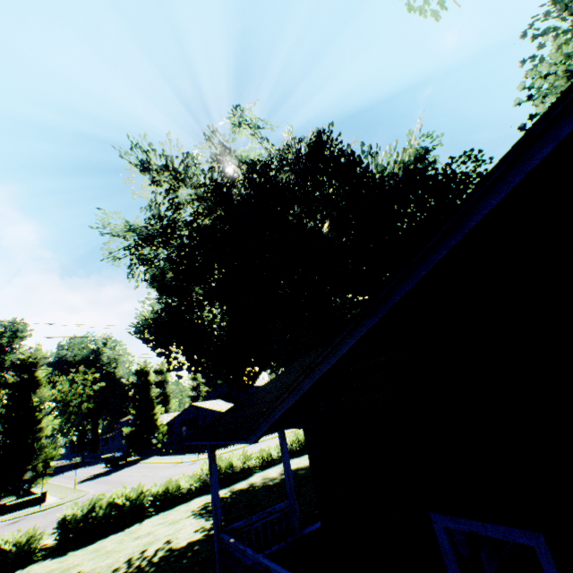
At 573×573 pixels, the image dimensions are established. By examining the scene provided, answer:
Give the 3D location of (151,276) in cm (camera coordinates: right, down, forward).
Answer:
(-891, -68, 1894)

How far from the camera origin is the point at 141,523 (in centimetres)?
1392

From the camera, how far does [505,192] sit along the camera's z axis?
7.64ft

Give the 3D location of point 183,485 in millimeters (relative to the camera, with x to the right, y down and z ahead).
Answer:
(-6091, 11733, 16875)

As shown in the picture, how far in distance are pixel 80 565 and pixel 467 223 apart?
16311mm

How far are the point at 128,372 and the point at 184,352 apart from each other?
73723 mm

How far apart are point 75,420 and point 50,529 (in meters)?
77.1

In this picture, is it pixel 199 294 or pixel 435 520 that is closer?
pixel 435 520

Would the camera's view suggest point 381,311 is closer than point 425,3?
Yes

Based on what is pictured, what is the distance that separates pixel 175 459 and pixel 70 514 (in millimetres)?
23966

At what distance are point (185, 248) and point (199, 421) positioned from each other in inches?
1558

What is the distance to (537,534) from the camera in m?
2.42

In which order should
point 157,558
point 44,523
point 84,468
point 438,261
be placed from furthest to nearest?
1. point 84,468
2. point 44,523
3. point 157,558
4. point 438,261

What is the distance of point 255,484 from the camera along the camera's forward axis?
16609 mm

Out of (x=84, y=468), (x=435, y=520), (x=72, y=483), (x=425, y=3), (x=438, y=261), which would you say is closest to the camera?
(x=438, y=261)

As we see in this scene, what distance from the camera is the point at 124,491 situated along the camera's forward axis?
15.2 m

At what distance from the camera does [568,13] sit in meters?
9.72

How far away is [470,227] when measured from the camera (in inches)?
99.6

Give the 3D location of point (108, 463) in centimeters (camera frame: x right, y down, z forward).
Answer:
(-2780, 2766, 4481)

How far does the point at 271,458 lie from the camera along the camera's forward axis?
21.3m

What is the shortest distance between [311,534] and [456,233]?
1050 cm

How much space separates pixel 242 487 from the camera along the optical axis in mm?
16625

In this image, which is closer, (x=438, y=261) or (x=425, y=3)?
(x=438, y=261)
